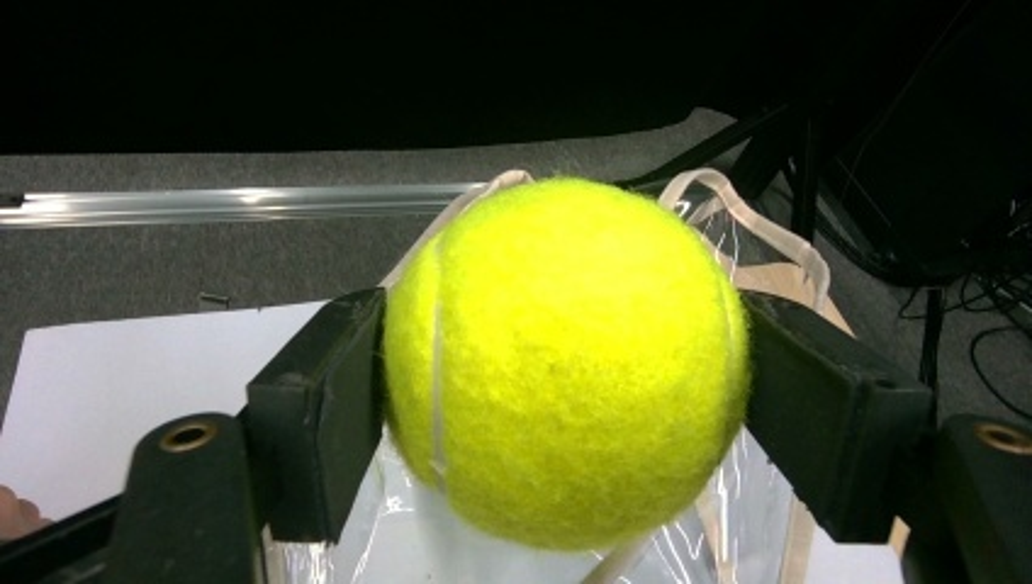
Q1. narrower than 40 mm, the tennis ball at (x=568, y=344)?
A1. no

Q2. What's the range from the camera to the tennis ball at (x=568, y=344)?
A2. 72 mm

